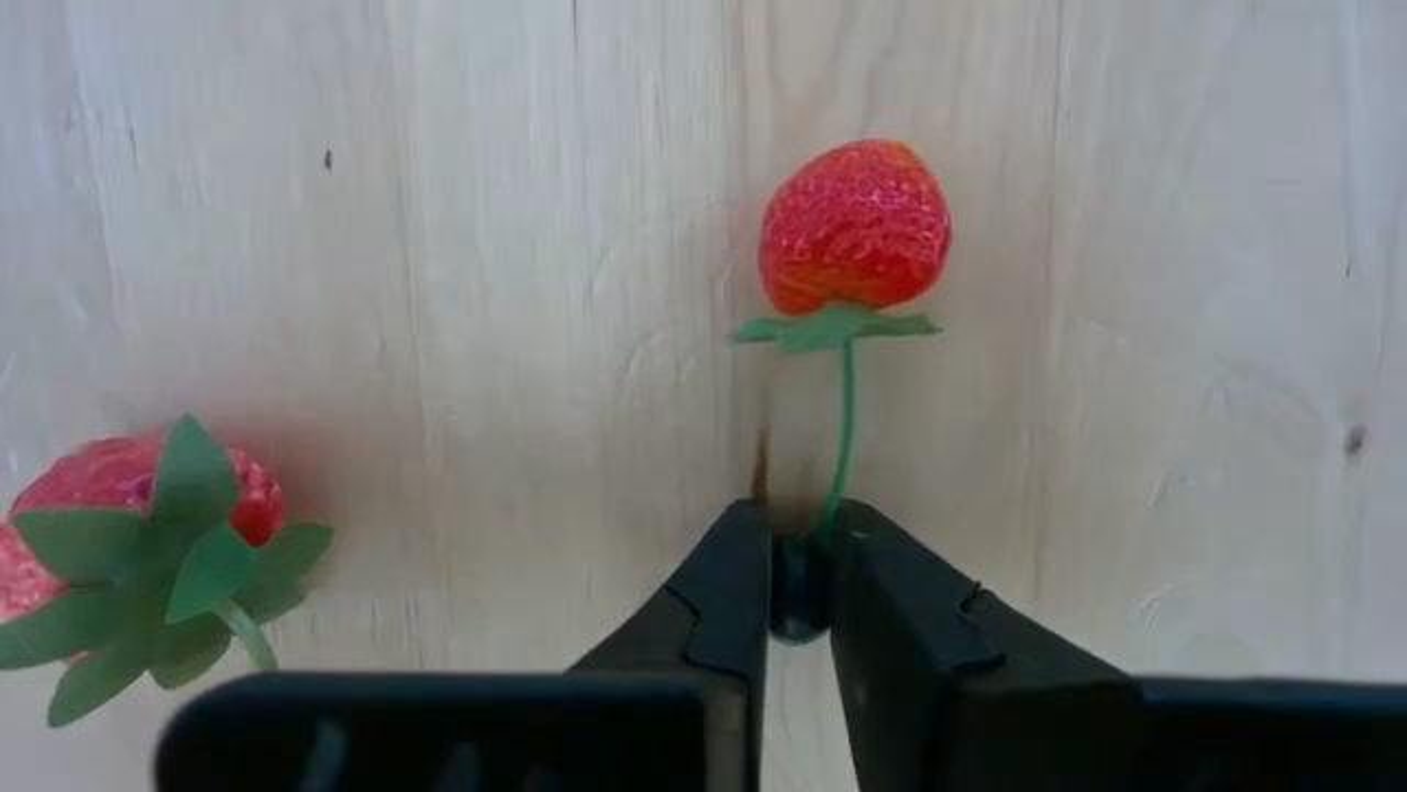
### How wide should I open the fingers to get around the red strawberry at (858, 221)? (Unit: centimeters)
2.3 cm

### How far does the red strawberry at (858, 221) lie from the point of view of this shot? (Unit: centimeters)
8.4 cm

